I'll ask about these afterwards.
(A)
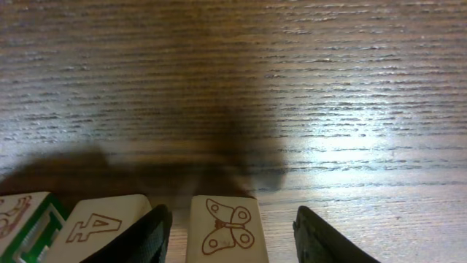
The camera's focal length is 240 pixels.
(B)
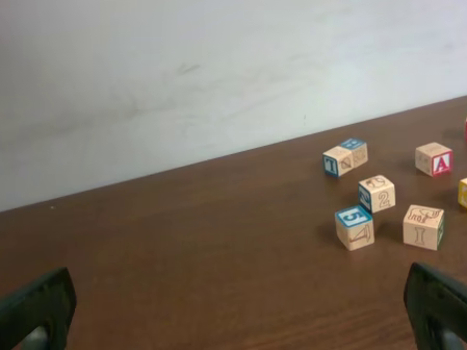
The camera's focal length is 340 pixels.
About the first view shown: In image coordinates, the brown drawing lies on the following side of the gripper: left.
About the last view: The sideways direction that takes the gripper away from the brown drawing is left.
